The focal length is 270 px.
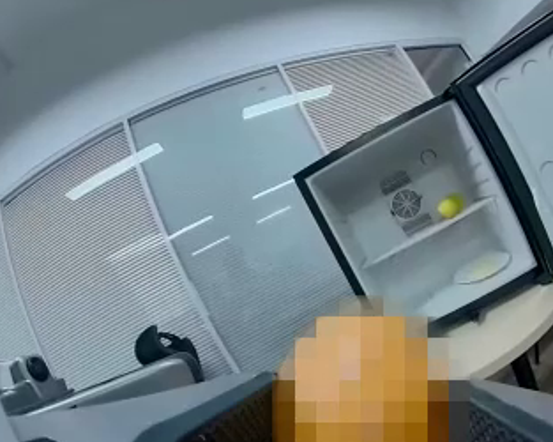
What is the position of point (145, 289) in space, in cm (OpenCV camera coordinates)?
(-76.8, 37.0, 153.3)

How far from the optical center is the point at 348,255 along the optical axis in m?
0.555

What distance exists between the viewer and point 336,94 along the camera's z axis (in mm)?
1869

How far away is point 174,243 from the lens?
1595 millimetres

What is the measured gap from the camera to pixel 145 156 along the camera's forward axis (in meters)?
1.726

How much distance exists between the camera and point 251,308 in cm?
150.3

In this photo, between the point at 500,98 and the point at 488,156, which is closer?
the point at 500,98

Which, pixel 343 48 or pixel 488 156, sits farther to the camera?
pixel 343 48

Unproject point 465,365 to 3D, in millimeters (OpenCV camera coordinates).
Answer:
(311, 249, 338)

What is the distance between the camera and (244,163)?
67.56 inches

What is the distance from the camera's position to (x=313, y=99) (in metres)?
1.848

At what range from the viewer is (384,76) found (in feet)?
6.336

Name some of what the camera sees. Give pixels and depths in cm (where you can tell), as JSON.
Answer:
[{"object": "orange", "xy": [361, 418], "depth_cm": 6.6}, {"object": "small fridge", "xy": [431, 227]}]

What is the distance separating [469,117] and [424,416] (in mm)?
566

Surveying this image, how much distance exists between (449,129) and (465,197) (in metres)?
0.203

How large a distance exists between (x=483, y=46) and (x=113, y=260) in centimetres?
353.8

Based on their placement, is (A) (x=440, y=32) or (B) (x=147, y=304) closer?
(B) (x=147, y=304)

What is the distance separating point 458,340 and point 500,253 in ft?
0.915
